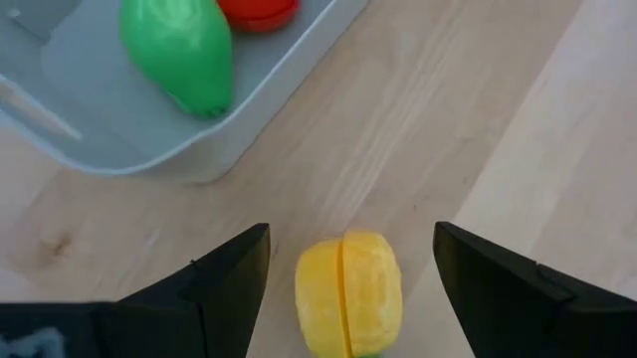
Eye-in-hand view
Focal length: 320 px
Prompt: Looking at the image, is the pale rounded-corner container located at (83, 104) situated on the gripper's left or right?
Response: left

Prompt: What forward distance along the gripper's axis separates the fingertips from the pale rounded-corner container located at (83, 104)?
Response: 0.076 meters

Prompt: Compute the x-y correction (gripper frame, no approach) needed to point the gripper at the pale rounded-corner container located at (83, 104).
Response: left by 0.136 meters and up by 0.034 meters

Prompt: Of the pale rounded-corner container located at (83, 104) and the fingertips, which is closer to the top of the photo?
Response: the pale rounded-corner container located at (83, 104)

